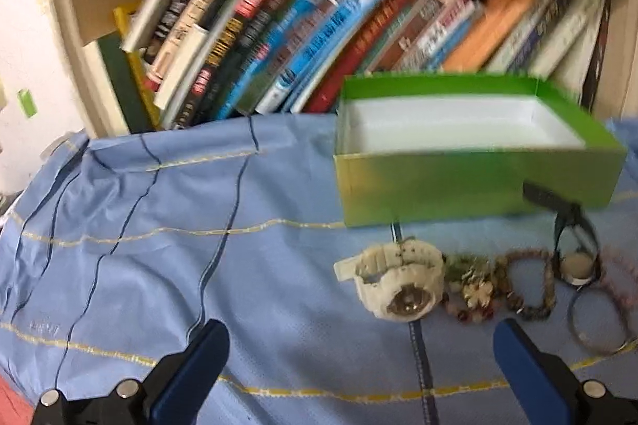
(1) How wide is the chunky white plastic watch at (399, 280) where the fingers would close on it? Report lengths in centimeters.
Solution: 5.8 cm
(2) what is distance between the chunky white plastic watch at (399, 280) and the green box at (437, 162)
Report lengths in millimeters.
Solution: 98 mm
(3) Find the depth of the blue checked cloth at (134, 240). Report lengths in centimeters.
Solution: 30.8 cm
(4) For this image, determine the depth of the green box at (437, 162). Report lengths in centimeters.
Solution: 23.6 cm
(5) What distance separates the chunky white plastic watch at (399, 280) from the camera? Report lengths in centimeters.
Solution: 19.7 cm
